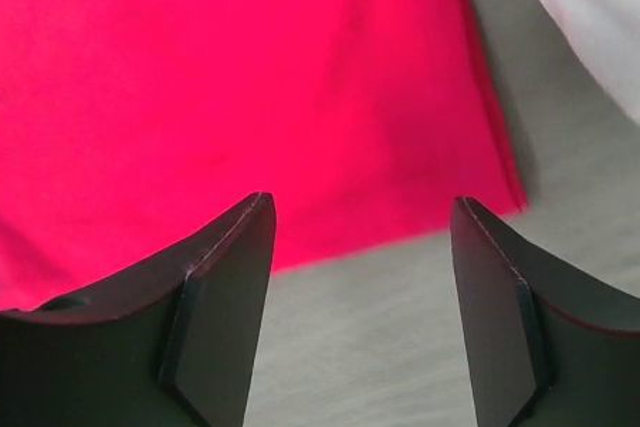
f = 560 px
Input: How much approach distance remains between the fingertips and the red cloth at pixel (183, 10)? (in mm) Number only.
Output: 133
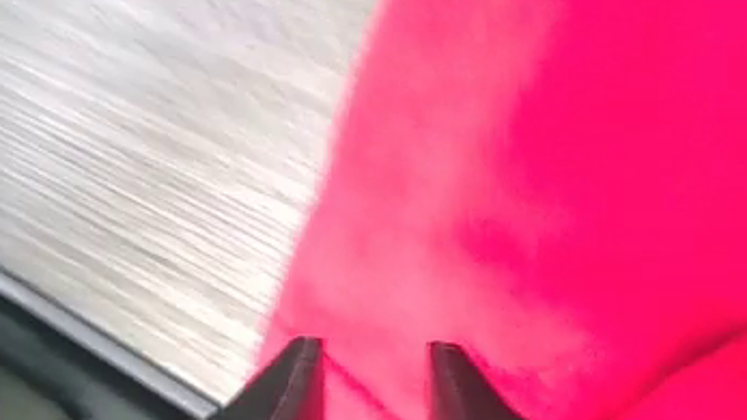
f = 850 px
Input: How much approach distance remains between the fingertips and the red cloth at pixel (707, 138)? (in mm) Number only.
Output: 38
